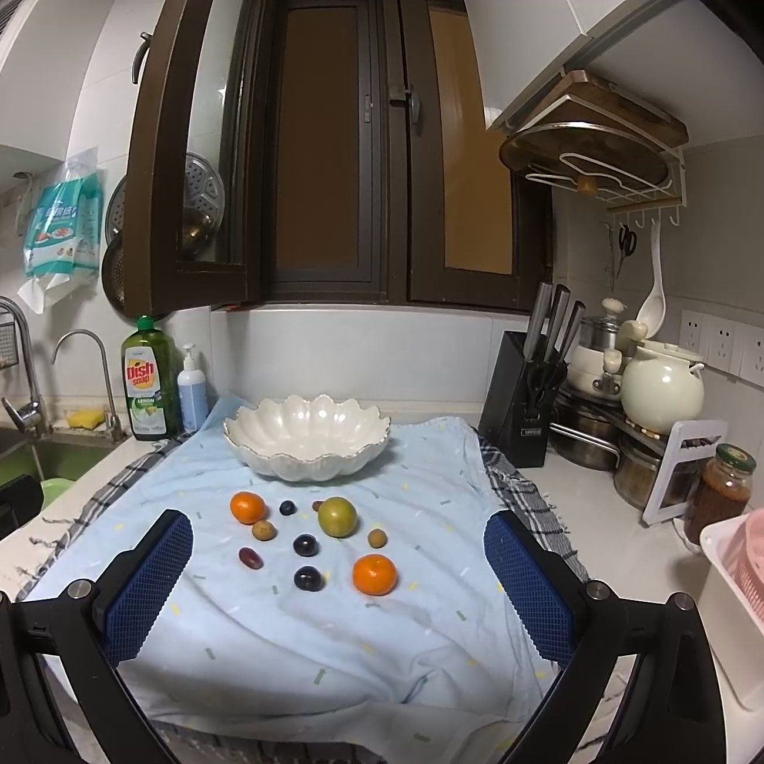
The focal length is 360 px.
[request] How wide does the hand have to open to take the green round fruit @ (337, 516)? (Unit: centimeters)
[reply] 5.0
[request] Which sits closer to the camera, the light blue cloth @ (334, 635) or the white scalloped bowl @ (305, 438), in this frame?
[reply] light blue cloth
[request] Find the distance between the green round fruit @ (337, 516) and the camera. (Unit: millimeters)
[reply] 417
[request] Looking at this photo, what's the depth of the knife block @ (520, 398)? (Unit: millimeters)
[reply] 563
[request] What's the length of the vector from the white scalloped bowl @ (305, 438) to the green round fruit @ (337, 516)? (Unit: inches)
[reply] 11.5
